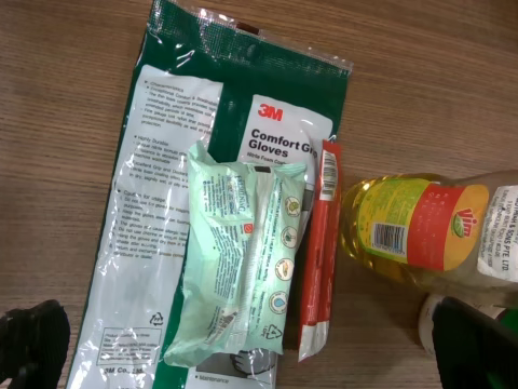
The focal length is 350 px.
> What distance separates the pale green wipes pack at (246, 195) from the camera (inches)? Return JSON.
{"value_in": 7.7}
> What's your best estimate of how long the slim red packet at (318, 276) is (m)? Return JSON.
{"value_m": 0.142}
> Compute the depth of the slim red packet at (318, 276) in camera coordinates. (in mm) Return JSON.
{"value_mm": 232}
